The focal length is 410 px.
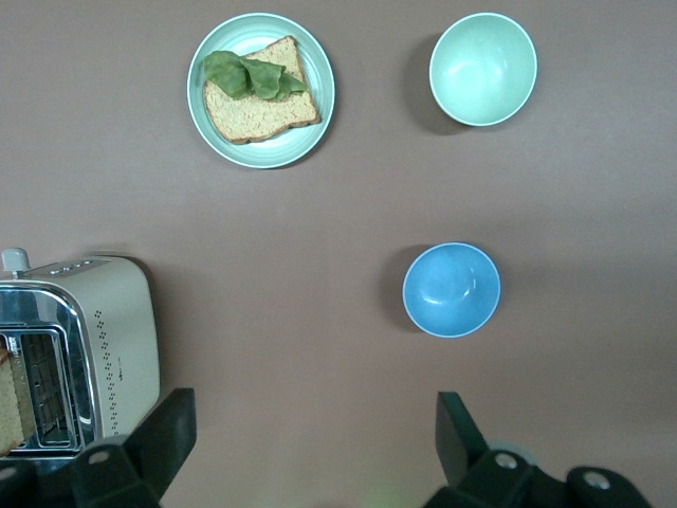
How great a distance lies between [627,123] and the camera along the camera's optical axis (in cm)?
57.3

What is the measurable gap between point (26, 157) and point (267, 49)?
15.09 inches

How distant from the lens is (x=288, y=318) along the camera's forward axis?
0.629 meters

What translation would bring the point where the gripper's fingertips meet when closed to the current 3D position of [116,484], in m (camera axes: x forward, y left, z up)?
(-0.068, 0.043, 0.009)

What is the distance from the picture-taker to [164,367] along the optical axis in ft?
2.120

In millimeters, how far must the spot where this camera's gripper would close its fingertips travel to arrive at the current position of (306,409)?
525

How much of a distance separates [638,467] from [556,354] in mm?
247

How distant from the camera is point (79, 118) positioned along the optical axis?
22.76 inches

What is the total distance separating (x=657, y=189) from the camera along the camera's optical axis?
0.589 metres

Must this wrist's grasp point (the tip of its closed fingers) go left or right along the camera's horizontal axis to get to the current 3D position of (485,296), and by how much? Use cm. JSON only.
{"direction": "right", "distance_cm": 21.3}

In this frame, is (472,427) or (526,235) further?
(526,235)

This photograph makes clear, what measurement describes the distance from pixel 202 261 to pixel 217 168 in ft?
0.459

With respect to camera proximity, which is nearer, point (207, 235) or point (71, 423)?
point (71, 423)

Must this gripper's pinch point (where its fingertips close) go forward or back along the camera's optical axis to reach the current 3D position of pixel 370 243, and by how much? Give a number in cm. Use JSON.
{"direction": "forward", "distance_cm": 44.4}

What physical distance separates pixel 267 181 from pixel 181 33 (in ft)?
0.754

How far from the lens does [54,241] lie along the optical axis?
611 mm

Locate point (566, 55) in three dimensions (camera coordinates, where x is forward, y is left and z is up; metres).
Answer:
(0.559, -0.309, 0.279)

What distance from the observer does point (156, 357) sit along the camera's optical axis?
0.617 metres

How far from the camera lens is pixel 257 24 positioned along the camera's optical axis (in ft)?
1.782

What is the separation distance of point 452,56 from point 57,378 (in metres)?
0.636

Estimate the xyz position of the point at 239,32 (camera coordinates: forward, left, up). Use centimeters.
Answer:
(54.6, 13.7, 30.4)

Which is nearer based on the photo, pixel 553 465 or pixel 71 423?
pixel 71 423

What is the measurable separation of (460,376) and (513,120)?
39.0 cm

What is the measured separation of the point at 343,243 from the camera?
23.94 inches

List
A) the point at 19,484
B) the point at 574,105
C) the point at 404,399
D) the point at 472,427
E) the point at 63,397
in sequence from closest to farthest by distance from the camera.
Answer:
the point at 19,484, the point at 472,427, the point at 63,397, the point at 574,105, the point at 404,399

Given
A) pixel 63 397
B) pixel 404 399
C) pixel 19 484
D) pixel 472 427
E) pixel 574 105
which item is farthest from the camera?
pixel 404 399

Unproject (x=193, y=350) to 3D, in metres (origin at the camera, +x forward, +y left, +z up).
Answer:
(0.641, 0.233, -0.145)
